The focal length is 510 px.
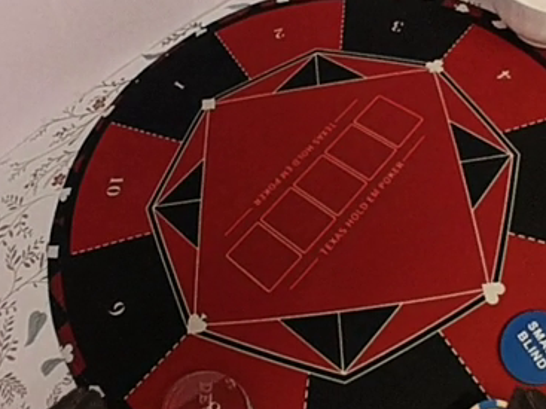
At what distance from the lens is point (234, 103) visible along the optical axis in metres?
0.446

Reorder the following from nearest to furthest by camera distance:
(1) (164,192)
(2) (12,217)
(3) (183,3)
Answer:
(1) (164,192)
(2) (12,217)
(3) (183,3)

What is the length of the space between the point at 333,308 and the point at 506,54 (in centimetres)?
27.3

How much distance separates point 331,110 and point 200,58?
0.155m

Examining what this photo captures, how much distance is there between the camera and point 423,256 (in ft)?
1.101

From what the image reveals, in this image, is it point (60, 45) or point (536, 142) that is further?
point (60, 45)

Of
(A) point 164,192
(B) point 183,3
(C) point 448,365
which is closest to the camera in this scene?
(C) point 448,365

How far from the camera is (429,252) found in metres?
0.336

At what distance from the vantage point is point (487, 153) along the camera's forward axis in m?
0.362

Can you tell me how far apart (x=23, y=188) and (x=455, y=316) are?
15.82 inches

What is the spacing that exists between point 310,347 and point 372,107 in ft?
0.663

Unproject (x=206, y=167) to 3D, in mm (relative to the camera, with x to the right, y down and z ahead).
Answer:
(-55, -30, 417)

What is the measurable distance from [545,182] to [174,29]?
15.64 inches

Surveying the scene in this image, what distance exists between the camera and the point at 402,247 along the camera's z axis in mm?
343

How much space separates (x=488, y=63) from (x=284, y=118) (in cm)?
18.7

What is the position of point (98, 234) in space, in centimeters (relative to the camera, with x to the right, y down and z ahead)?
(-14.5, 2.6, 40.7)

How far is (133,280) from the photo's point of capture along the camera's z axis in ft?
1.240

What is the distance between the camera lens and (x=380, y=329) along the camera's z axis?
31.8cm

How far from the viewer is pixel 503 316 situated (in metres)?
0.301

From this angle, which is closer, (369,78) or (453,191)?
(453,191)

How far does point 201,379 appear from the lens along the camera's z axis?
0.322 meters

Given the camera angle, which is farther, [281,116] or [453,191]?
[281,116]

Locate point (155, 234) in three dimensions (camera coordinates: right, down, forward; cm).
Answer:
(-9.3, 2.4, 39.5)
